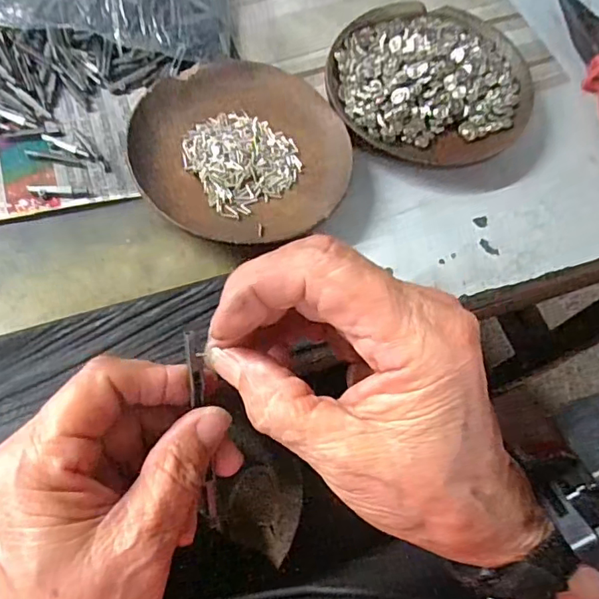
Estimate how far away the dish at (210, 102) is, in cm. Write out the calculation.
Edge pixels: (127, 152), (353, 152)
True size: about 12.1 cm
Size in the image = 353 - 127 = 226 px
Focal length: about 520 px
Depth = focal length * true size / size in the image = 520 * 12.1 / 226 = 27.8 cm
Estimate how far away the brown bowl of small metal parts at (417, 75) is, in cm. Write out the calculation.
Edge pixels: (325, 87), (534, 87)
True size: about 12.0 cm
Size in the image = 534 - 325 = 209 px
Depth = focal length * true size / size in the image = 520 * 12.0 / 209 = 29.9 cm
